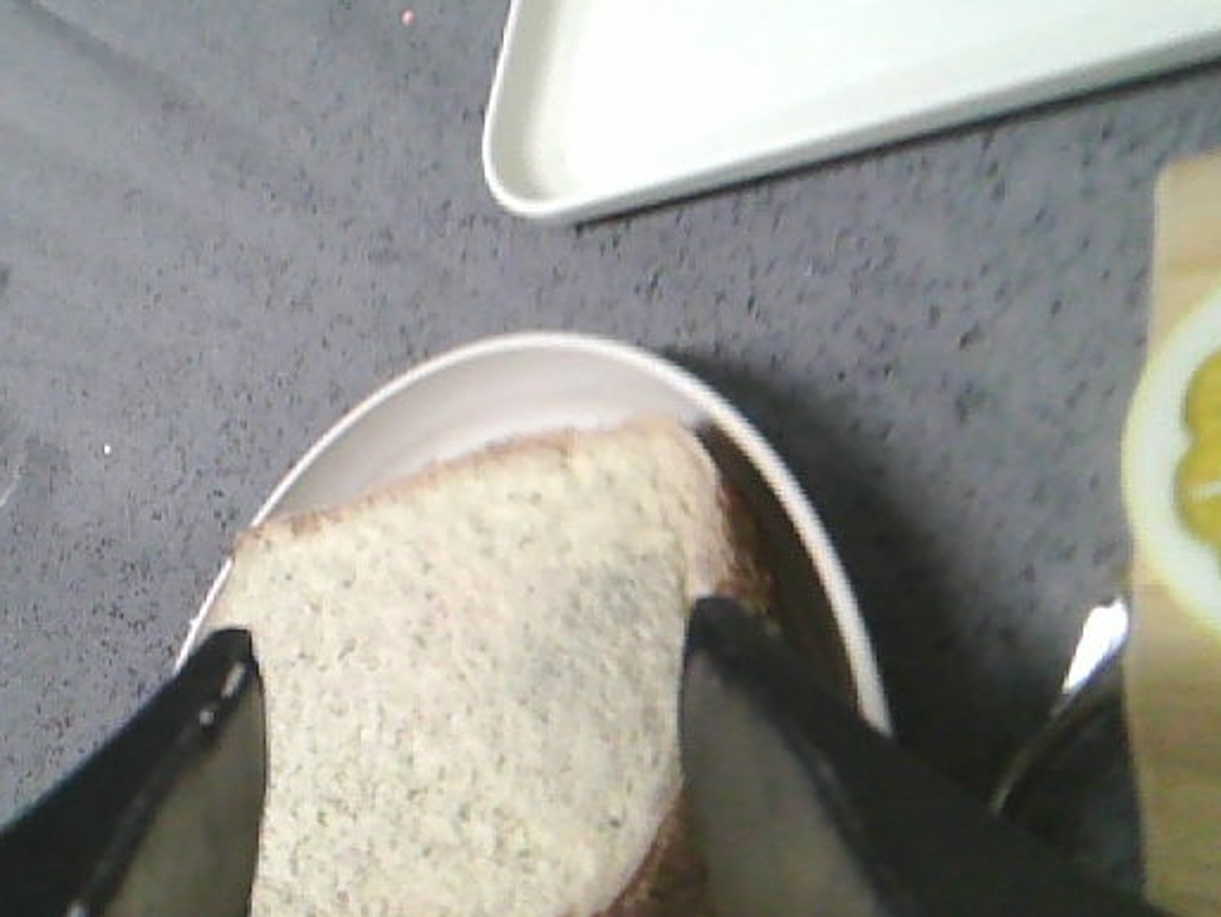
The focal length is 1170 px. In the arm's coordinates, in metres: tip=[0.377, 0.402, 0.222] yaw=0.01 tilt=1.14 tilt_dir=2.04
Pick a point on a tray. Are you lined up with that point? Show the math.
Tray: pixel (737, 10)
Going straight down, the gripper lands at: (951, 854)
Offset right in the image ≈ -0.002 m
Offset up in the image ≈ 0.185 m
Image right, in the arm's axes = (cos(yaw), sin(yaw)) = (cos(0.01), sin(0.01)) = (1.000, 0.010)
Image up, in the arm's axes = (-sin(yaw), cos(yaw)) = (-0.010, 1.000)
Move = offset right × image right + offset up × image up = -0.002 × (1.000, 0.010) + 0.185 × (-0.010, 1.000) = (-0.004, 0.185) m
Target = tip + move = (0.377, 0.402) + (-0.004, 0.185) = (0.373, 0.587) m
Length of the move = √((-0.004)² + 0.185²) = 0.185 m
Lined up (within 0.02 m)? 0.185 ≥ 0.02, so no
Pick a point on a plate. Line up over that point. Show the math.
Plate: pixel (495, 390)
Going straight down, the gripper lands at: (951, 854)
Offset right in the image ≈ -0.067 m
Offset up in the image ≈ 0.103 m
Image right, in the arm's axes = (cos(yaw), sin(yaw)) = (cos(0.01), sin(0.01)) = (1.000, 0.010)
Image up, in the arm's axes = (-sin(yaw), cos(yaw)) = (-0.010, 1.000)
Move = offset right × image right + offset up × image up = -0.067 × (1.000, 0.010) + 0.103 × (-0.010, 1.000) = (-0.068, 0.102) m
Target = tip + move = (0.377, 0.402) + (-0.068, 0.102) = (0.309, 0.504) m
Length of the move = √((-0.068)² + 0.102²) = 0.123 m
Lined up before the move (within 0.02 m)? 0.123 ≥ 0.02, so no
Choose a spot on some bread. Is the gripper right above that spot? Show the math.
Bread: pixel (469, 633)
Going straight down, the gripper lands at: (951, 854)
Offset right in the image ≈ -0.056 m
Offset up in the image ≈ 0.038 m
Image right, in the arm's axes = (cos(yaw), sin(yaw)) = (cos(0.01), sin(0.01)) = (1.000, 0.010)
Image up, in the arm's axes = (-sin(yaw), cos(yaw)) = (-0.010, 1.000)
Move = offset right × image right + offset up × image up = -0.056 × (1.000, 0.010) + 0.038 × (-0.010, 1.000) = (-0.056, 0.037) m
Target = tip + move = (0.377, 0.402) + (-0.056, 0.037) = (0.321, 0.439) m
Length of the move = √((-0.056)² + 0.037²) = 0.067 m
Lined up (within 0.02 m)? 0.067 ≥ 0.02, so no
